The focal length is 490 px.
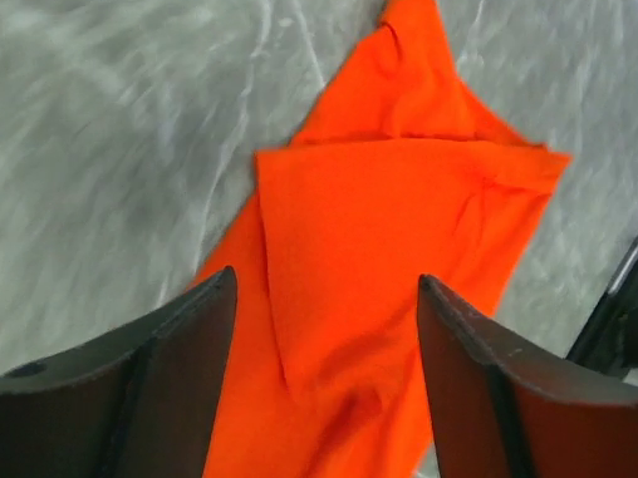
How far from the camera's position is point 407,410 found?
1.104 feet

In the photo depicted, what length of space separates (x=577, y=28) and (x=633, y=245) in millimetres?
242

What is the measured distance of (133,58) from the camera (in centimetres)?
25.2

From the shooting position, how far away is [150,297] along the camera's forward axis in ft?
0.86

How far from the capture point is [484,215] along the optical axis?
36.2 centimetres

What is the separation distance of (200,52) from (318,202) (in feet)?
0.35

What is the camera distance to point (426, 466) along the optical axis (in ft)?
1.22

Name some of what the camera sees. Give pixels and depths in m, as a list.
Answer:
- orange cloth (384,210): 0.318 m

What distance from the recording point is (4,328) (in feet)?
0.75

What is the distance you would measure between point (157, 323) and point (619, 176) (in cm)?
53.9

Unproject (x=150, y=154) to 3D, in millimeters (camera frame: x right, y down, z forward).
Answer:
(-87, -44, 258)

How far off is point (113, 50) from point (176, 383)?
207mm

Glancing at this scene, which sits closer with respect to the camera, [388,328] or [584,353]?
[388,328]

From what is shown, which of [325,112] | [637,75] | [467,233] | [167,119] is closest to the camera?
[167,119]

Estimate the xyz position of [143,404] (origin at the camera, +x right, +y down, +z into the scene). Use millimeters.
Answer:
(-29, 28, 84)

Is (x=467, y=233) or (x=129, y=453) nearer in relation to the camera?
(x=129, y=453)

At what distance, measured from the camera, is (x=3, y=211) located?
0.23m

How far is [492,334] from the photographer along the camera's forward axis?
0.310 feet
